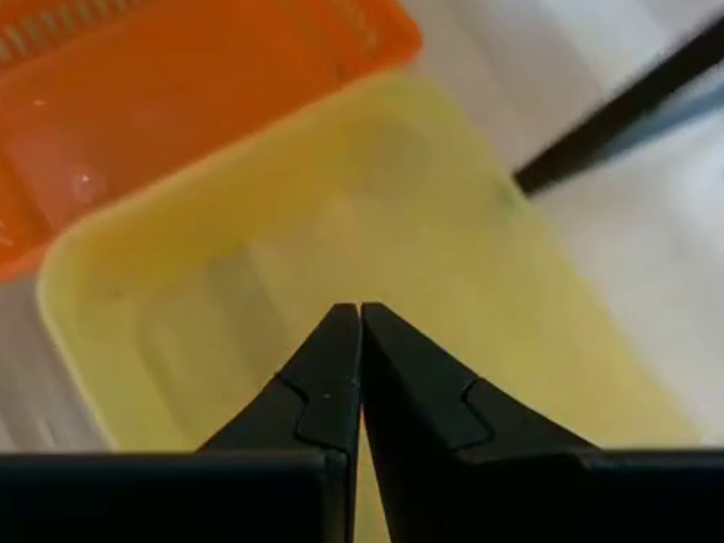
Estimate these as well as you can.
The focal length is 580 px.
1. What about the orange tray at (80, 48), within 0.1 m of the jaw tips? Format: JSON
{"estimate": false}
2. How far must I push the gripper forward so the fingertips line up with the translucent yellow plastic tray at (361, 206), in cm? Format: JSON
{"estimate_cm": 12}
